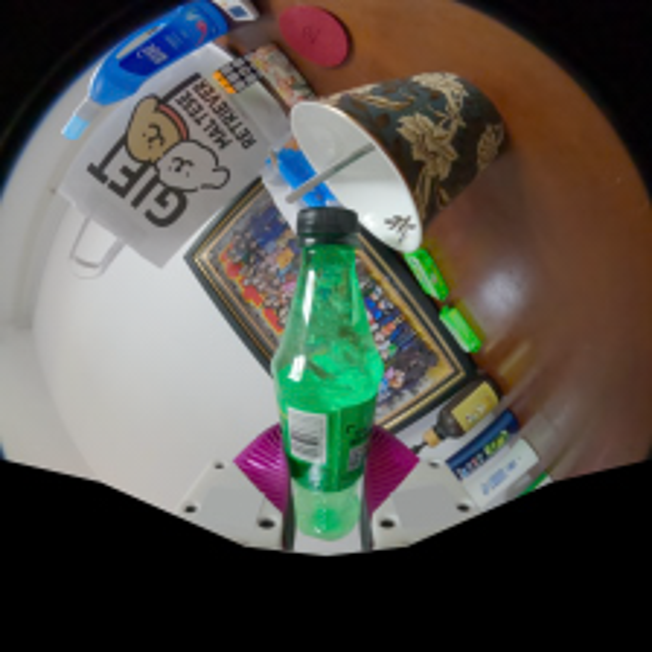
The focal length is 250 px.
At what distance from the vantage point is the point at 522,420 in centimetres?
34.7

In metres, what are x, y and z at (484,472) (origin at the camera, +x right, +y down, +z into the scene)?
(0.342, 0.320, 0.395)

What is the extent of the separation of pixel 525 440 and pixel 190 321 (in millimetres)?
866

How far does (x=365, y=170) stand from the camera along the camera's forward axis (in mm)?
135

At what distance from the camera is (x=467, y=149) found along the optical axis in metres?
0.077

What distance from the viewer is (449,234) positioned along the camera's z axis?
0.236 metres

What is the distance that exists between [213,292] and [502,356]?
56.2 cm

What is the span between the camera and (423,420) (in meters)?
0.566

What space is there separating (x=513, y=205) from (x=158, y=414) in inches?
36.53

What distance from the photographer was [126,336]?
2.091ft

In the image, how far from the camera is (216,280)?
1.737ft

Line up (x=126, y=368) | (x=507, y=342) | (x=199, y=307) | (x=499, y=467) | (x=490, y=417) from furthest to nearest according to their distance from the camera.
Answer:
(x=126, y=368), (x=199, y=307), (x=490, y=417), (x=499, y=467), (x=507, y=342)

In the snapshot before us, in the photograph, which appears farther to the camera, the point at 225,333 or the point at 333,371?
the point at 225,333

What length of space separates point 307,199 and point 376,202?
0.647ft

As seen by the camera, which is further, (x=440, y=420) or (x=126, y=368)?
(x=126, y=368)

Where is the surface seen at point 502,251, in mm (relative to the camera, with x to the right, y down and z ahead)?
(150, -63, 172)

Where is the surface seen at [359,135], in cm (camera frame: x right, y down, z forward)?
(1.9, -10.9, 11.6)

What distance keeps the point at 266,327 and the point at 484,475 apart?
58.6 cm

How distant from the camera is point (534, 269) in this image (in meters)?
0.144

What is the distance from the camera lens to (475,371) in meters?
0.447

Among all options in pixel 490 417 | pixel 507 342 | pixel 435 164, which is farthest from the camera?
pixel 490 417

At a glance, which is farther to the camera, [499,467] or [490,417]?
[490,417]

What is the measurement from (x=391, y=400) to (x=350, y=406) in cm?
44.9
